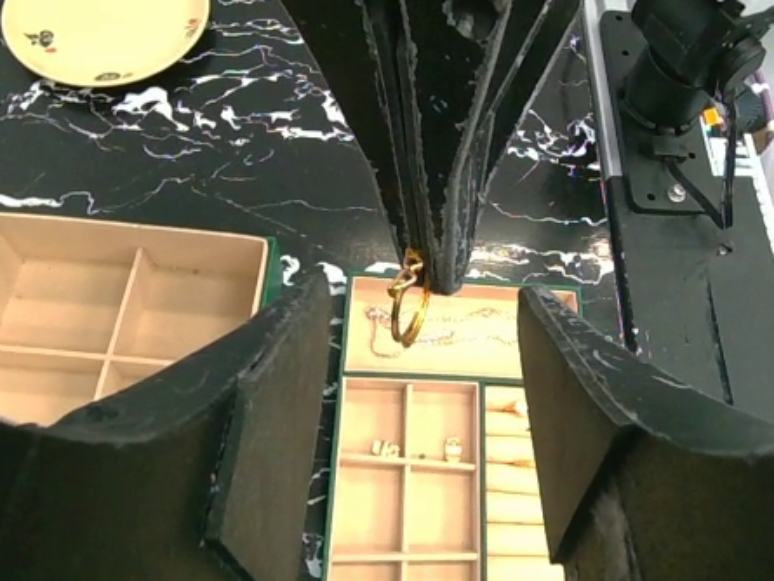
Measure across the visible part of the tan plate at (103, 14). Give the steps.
True span ≈ 15.2 cm
Opposite edges: (2, 13), (207, 13)
Apparent span = 207 - 2 = 205 px
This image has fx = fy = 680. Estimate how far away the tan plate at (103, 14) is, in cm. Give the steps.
Depth = focal length * true span / apparent span = 680 * 15.2 / 205 = 50.4 cm
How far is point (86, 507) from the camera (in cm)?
4.9
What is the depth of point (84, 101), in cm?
50.0
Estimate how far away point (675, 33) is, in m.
0.444
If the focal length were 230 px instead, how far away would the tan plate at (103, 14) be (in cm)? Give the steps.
Depth = focal length * true span / apparent span = 230 * 15.2 / 205 = 17.1 cm
